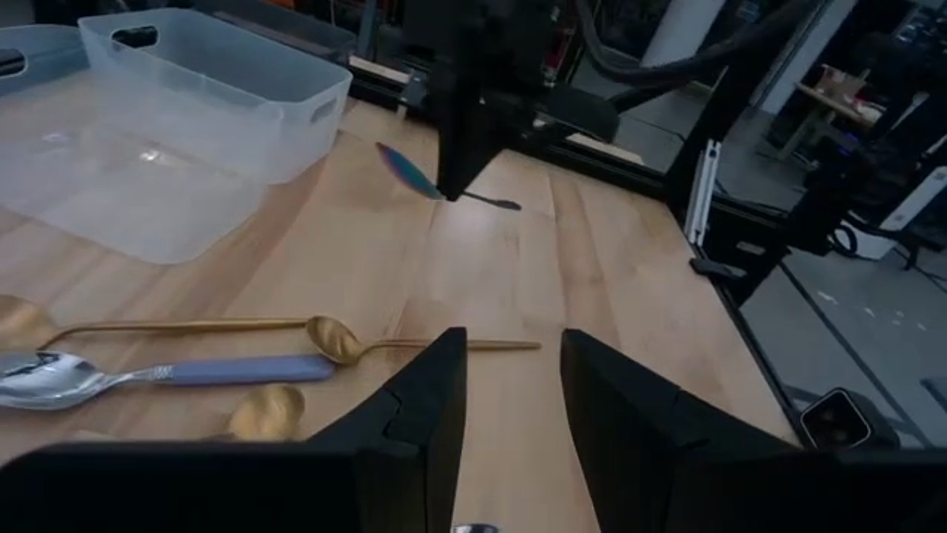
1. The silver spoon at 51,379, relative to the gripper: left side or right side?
left
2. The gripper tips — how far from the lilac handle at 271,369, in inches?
8.6
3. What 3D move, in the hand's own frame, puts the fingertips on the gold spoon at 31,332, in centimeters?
24.0 to the left, 5.8 down, 12.1 forward
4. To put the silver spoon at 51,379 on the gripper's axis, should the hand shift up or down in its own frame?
down
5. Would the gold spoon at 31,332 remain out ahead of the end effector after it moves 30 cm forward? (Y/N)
N
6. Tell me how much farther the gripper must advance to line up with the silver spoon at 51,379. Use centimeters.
9.7
